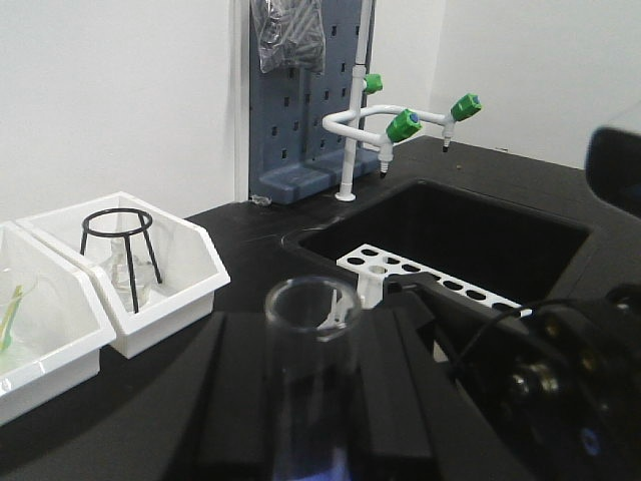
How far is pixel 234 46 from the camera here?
2.959 feet

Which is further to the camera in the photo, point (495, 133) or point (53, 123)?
point (495, 133)

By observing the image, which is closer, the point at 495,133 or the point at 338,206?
the point at 338,206

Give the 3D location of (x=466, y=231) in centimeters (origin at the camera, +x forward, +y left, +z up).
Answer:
(116.0, -36.2, -2.6)

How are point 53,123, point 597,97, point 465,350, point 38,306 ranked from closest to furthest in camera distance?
1. point 465,350
2. point 38,306
3. point 53,123
4. point 597,97

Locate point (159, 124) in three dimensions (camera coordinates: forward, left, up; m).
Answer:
(0.830, 0.256, 0.162)

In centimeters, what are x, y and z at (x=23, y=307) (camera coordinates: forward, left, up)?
(58.2, 33.9, -10.1)

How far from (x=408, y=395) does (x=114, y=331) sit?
1.683ft

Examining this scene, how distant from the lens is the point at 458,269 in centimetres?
116.8

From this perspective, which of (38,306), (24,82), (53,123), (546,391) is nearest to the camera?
(546,391)

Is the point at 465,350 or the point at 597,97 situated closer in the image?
the point at 465,350

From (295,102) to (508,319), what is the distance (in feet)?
2.900

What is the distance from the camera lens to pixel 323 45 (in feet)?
3.138

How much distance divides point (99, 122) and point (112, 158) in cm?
6.1

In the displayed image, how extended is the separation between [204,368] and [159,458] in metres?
0.025

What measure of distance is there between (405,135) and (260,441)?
767 millimetres

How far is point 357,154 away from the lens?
1.220 meters

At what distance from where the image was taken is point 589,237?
994 millimetres

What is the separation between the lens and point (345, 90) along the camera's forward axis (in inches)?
46.15

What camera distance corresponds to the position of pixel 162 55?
79.4 cm

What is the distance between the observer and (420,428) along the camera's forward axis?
8.1 cm

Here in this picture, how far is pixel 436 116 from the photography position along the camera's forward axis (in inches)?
39.55

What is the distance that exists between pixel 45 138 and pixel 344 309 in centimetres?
71.0
